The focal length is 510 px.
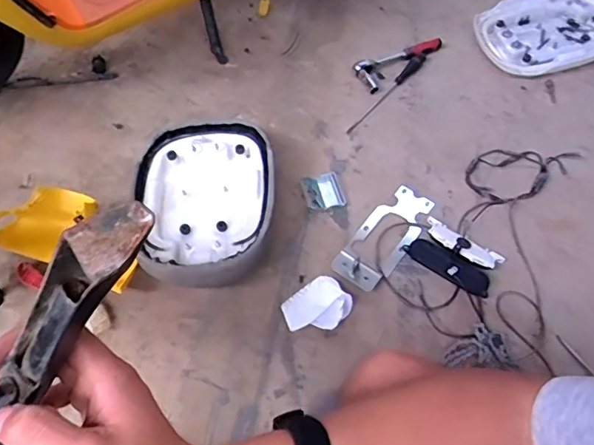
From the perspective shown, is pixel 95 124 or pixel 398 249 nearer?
pixel 398 249

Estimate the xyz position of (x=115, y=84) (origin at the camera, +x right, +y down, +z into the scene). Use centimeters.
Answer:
(-45.9, -35.0, 127.1)

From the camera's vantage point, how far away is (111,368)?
0.280 metres

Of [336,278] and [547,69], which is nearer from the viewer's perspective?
[336,278]

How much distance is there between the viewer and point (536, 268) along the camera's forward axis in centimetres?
95.1

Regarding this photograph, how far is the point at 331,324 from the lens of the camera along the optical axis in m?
0.896

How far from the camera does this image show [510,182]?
109.1cm

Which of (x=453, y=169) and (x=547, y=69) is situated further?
(x=547, y=69)

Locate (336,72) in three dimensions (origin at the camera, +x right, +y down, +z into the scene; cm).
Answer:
(10.3, -39.1, 129.8)

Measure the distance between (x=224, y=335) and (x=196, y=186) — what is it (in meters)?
0.298

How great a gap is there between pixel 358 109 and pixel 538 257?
0.530m

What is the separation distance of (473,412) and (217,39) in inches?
46.82

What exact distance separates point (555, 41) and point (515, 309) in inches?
34.18

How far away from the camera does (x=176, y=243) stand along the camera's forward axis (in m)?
0.925

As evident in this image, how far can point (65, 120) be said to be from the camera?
1229mm

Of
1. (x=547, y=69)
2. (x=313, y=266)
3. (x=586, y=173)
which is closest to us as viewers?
(x=313, y=266)

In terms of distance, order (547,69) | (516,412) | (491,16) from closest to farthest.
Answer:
1. (516,412)
2. (547,69)
3. (491,16)

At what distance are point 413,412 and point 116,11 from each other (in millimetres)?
1071

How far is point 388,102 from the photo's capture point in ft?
4.041

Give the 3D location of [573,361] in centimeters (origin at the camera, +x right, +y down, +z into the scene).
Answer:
(47.0, 23.5, 86.5)

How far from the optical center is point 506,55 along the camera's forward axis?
133.6 centimetres

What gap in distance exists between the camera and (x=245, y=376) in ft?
2.871

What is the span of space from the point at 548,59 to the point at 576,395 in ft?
4.060
